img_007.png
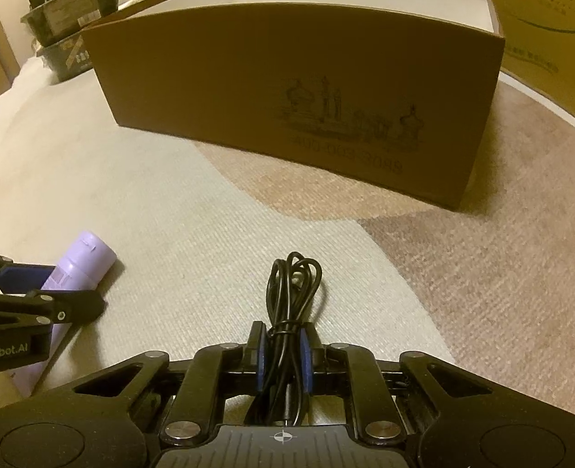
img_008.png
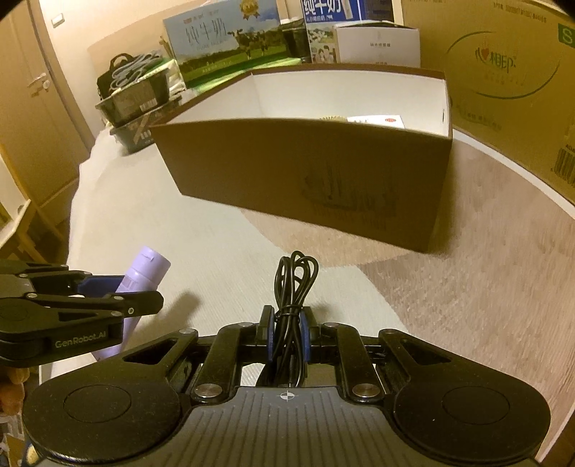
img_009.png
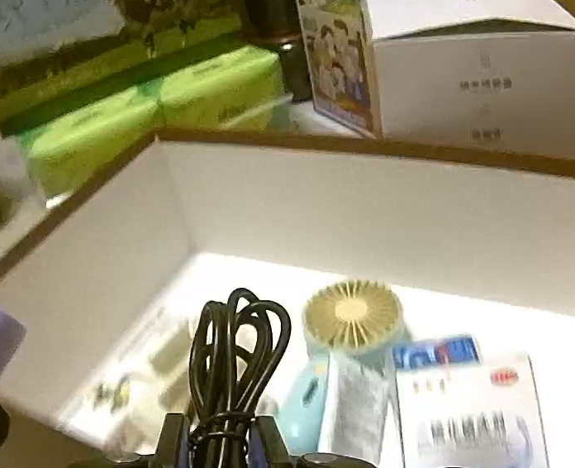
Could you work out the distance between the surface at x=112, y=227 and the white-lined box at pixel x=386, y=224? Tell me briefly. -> 18.5 cm
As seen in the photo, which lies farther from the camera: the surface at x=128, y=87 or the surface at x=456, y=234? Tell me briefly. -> That's the surface at x=128, y=87.
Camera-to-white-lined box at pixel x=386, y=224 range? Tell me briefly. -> Maybe 40.0 cm.
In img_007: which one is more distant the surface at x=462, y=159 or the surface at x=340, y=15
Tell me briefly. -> The surface at x=462, y=159 is the farther one.
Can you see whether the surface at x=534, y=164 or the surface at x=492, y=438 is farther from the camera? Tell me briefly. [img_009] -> Looks like the surface at x=534, y=164.
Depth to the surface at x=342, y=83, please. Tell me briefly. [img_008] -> I'd estimate 36.1 cm.
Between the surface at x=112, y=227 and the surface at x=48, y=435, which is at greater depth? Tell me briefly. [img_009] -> That would be the surface at x=112, y=227.
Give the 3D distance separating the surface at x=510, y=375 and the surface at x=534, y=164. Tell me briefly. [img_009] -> About 12.9 cm.
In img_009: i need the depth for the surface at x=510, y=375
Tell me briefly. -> Around 25.9 cm.
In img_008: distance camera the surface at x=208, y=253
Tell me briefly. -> Approximately 28.3 cm.
